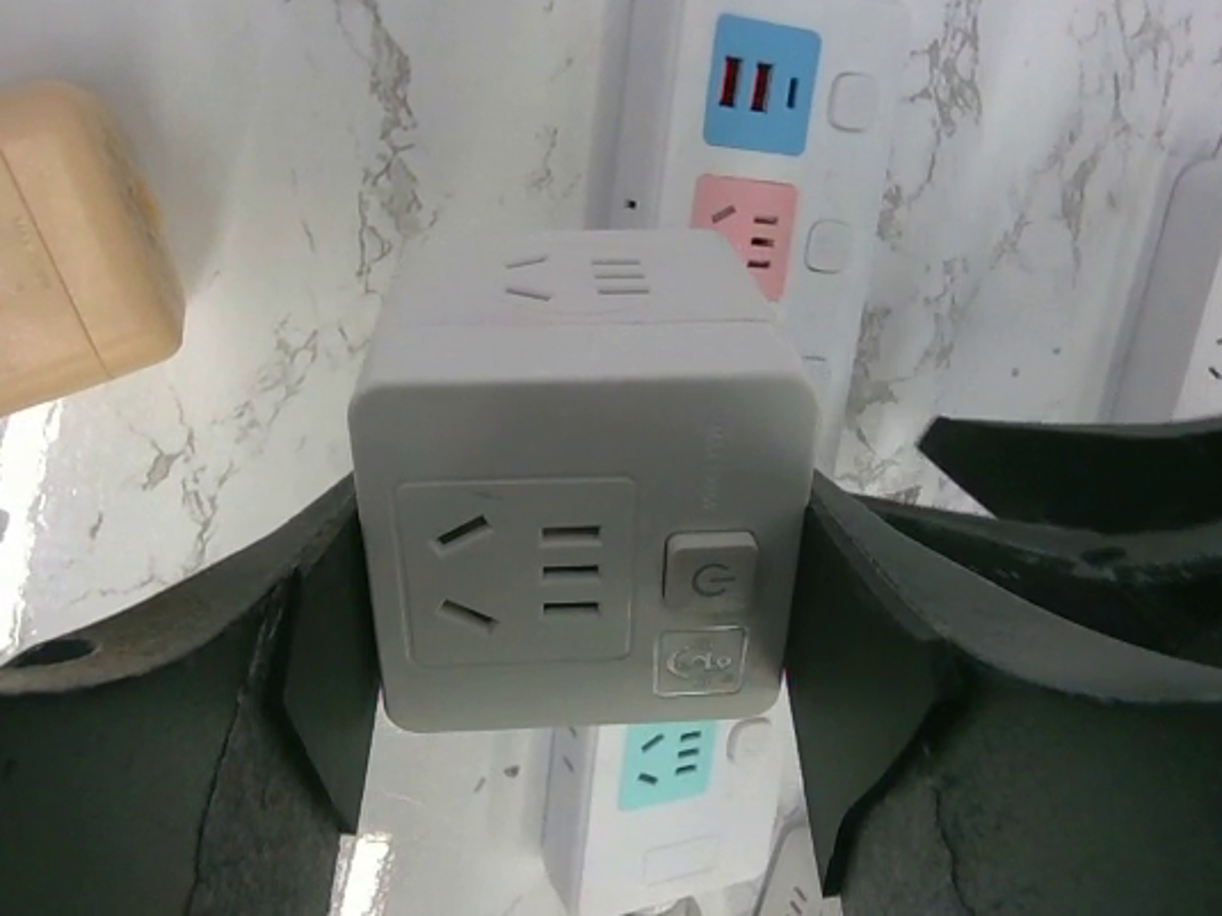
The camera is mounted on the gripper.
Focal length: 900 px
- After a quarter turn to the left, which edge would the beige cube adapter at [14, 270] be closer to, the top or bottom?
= bottom
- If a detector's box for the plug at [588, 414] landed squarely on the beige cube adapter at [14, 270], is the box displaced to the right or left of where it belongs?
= left
